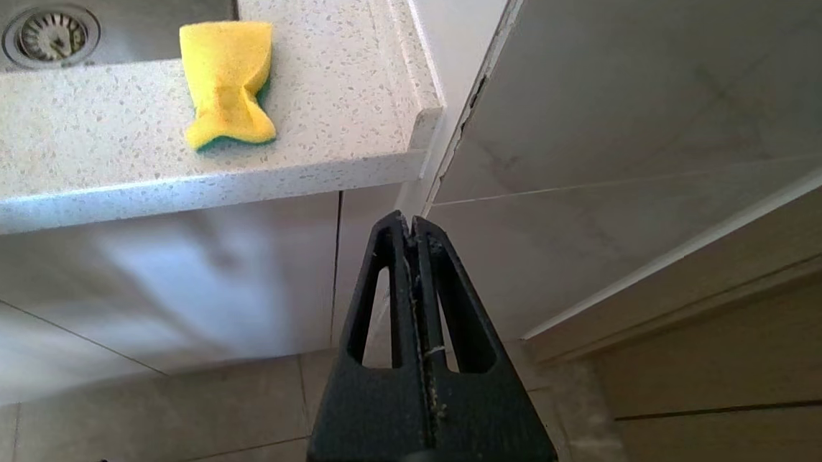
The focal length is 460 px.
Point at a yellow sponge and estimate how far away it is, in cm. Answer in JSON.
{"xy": [226, 48], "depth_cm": 29.2}
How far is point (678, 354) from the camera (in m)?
0.82
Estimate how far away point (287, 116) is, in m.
0.30
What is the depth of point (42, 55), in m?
0.59
